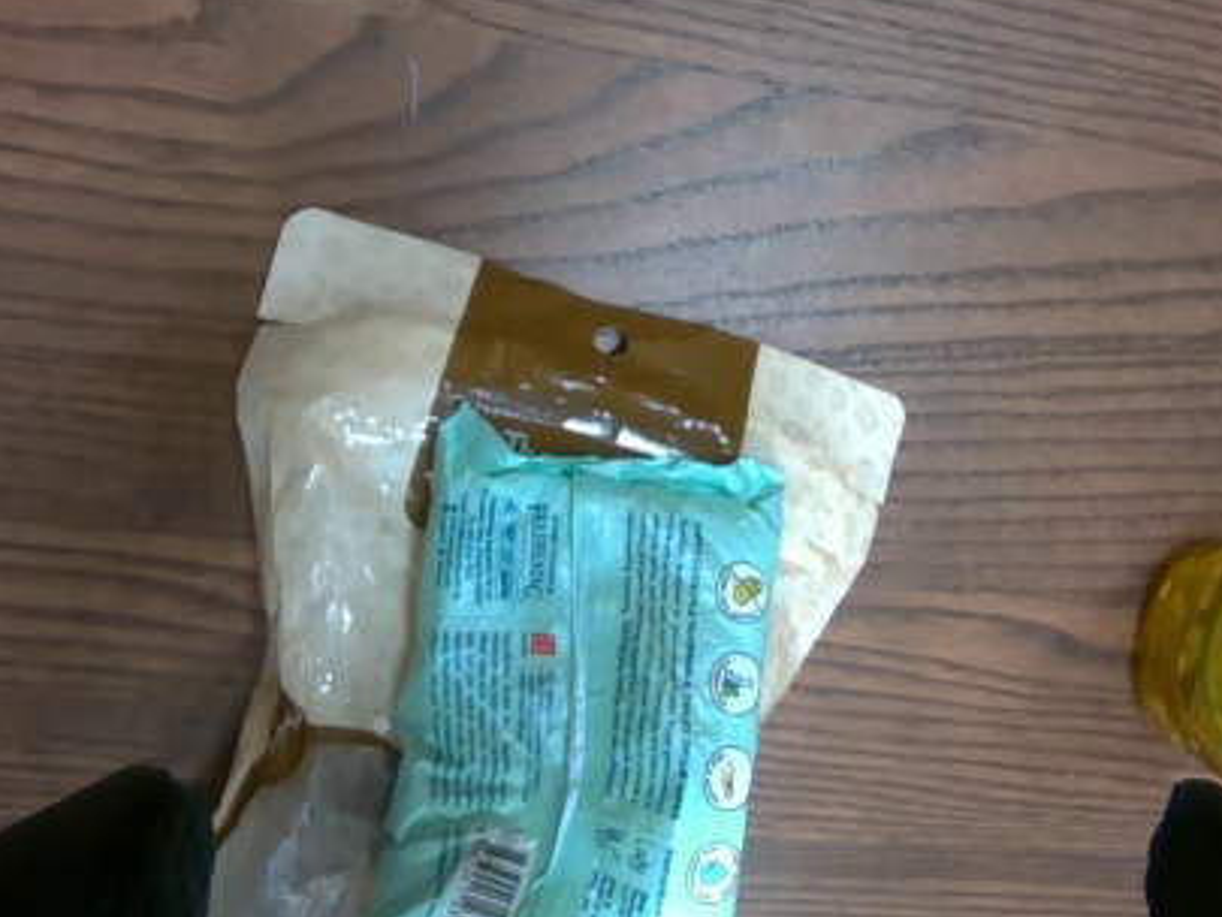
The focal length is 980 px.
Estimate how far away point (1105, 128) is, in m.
0.250
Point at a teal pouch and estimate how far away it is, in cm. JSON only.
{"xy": [592, 601], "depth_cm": 20.0}
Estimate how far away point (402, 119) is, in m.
0.222
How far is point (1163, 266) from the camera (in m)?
0.258
